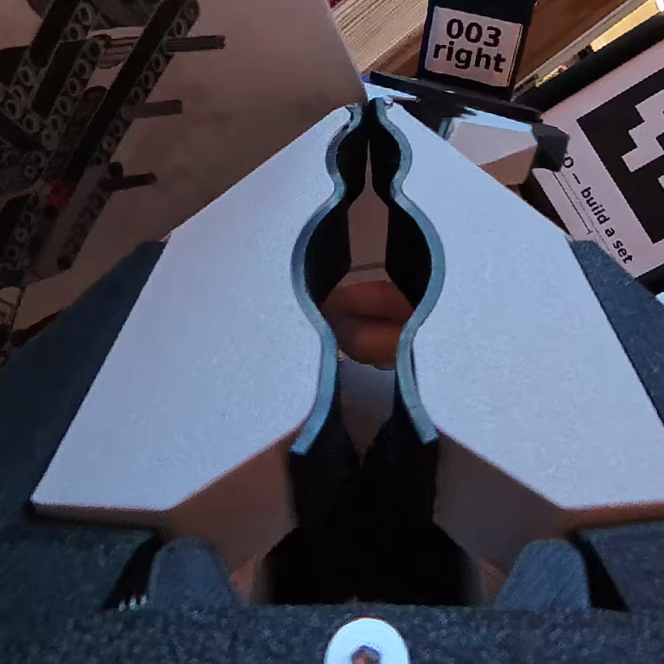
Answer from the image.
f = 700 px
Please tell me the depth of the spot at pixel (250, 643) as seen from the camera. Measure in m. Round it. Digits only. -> 0.06
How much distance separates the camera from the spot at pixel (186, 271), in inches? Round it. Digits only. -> 4
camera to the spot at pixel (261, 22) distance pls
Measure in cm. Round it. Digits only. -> 12
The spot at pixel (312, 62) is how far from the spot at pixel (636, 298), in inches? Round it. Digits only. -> 3
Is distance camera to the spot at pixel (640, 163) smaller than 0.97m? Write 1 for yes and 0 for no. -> 1
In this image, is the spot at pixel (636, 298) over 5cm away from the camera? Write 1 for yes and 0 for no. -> 1
